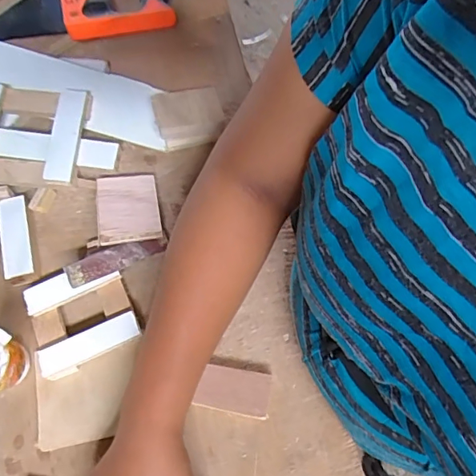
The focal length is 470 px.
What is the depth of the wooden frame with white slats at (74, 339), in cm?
44.1
